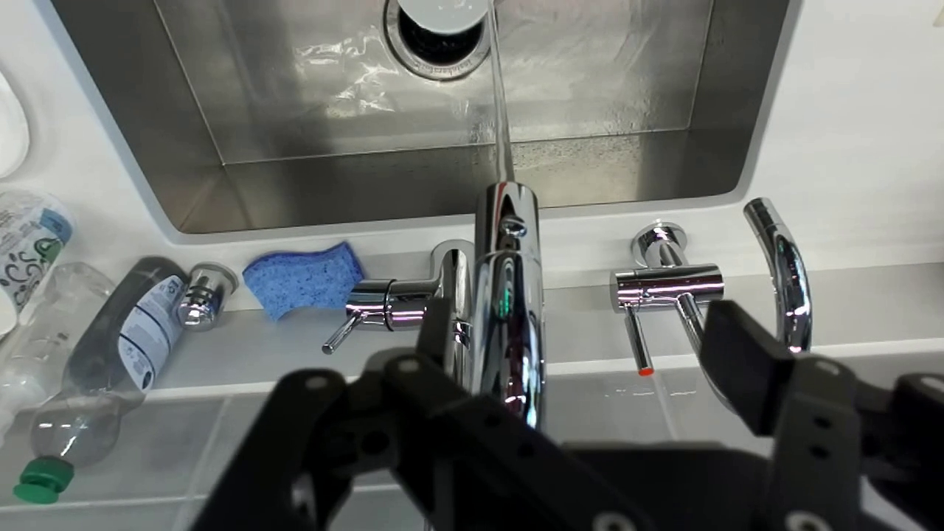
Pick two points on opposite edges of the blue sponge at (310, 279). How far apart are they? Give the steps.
True size ≈ 11.2 cm
Endpoints: (251, 291), (361, 270)
Size in pixels = √((361 - 251)² + (291 - 270)²) = 112 px
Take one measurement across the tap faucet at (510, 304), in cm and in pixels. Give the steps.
True size ≈ 2.6 cm
Endpoints: (473, 304), (542, 304)
Size in pixels = 542 - 473 = 69 px
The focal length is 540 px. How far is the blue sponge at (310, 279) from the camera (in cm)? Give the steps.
Depth = focal length · true size / size in pixels = 540 · 11.2 / 112 = 54.0 cm
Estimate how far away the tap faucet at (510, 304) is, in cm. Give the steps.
Depth = focal length · true size / size in pixels = 540 · 2.6 / 69 = 20.3 cm
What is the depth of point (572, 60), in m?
0.61
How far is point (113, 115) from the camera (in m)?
0.47
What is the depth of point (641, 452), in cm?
9.4
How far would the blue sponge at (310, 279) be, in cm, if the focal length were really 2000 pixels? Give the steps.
Depth = focal length · true size / size in pixels = 2000 · 11.2 / 112 = 200.0 cm
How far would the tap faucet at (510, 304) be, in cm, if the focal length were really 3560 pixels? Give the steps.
Depth = focal length · true size / size in pixels = 3560 · 2.6 / 69 = 134.1 cm
